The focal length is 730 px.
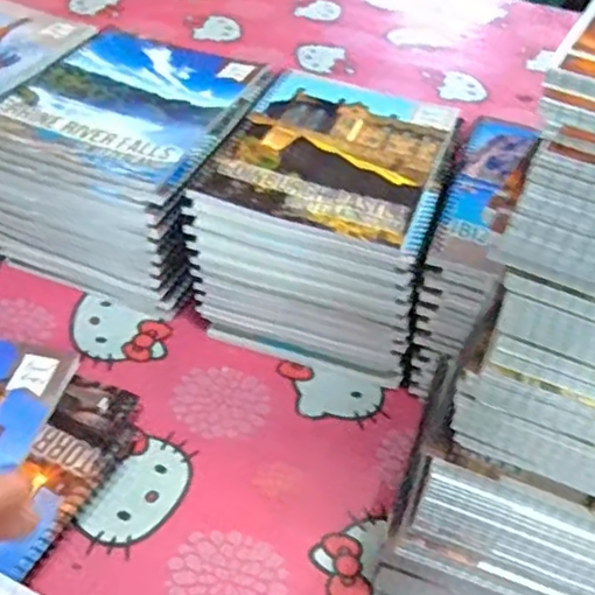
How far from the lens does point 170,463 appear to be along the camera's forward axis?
465 mm

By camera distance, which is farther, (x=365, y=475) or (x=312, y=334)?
(x=312, y=334)

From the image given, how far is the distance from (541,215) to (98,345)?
14.67 inches

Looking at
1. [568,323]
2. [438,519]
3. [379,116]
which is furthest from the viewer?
[379,116]

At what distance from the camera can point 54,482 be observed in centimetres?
42.0

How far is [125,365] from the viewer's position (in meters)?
0.521

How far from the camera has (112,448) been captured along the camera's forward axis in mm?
443

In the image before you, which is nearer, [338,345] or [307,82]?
[338,345]

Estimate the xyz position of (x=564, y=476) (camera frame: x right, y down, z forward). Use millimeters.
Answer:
(119, 80, 327)

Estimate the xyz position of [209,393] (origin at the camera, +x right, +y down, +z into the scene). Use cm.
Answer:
(-6.2, 6.7, 51.1)

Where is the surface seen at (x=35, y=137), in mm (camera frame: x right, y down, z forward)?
(-181, -111, 510)

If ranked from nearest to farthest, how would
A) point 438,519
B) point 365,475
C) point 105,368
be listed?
point 438,519, point 365,475, point 105,368

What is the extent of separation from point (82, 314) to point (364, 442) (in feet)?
0.769

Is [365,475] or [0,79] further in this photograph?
[0,79]

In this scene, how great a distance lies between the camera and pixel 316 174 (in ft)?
1.680

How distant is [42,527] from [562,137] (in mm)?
330

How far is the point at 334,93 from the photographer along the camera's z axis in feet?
1.966

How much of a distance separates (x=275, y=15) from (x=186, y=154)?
57.3 cm

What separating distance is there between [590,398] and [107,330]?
0.368 meters

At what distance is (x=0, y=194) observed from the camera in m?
0.539

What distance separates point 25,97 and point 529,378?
16.93 inches

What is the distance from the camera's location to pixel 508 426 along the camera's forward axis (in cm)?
31.8

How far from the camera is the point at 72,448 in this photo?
1.433ft
